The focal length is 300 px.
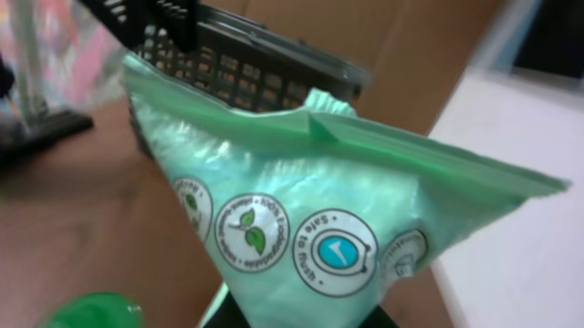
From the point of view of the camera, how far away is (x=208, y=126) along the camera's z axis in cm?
7.6

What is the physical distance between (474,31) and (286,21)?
505mm

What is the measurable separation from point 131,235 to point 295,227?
41.0cm

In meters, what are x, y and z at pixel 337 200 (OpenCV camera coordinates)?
(0.011, 0.009, 0.067)

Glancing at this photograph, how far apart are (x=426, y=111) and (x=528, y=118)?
0.353 meters

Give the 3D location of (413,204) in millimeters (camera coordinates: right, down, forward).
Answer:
(28, 9, 67)

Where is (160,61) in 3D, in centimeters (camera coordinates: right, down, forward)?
(-20.1, -15.8, 45.9)

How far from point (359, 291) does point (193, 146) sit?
0.051 m

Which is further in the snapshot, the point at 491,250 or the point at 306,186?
the point at 491,250

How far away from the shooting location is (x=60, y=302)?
0.988 feet

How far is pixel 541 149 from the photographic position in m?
0.478

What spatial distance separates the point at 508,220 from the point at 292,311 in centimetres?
51.5

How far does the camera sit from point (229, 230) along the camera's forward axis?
6.7 cm

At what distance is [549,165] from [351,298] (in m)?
0.550

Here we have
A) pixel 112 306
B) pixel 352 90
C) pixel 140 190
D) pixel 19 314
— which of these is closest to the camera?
pixel 112 306

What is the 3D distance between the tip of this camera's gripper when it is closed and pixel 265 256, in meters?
0.034

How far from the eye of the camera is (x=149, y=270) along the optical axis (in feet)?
1.204

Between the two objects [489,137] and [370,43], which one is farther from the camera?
[370,43]

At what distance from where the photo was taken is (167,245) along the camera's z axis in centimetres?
41.0

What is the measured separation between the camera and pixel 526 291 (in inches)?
14.83

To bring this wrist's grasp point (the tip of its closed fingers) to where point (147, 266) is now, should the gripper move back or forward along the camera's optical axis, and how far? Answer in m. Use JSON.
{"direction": "forward", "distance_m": 0.277}

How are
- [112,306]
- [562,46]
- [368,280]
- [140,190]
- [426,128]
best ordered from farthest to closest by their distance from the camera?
[426,128] > [562,46] > [140,190] > [112,306] > [368,280]

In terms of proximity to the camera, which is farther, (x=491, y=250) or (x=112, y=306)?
(x=491, y=250)

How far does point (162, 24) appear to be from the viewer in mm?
270

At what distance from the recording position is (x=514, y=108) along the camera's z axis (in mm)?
584

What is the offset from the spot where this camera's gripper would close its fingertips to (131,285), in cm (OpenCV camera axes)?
(-18.3, 10.9, 24.8)

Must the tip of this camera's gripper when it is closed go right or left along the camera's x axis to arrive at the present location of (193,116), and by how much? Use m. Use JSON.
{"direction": "left", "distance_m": 0.025}
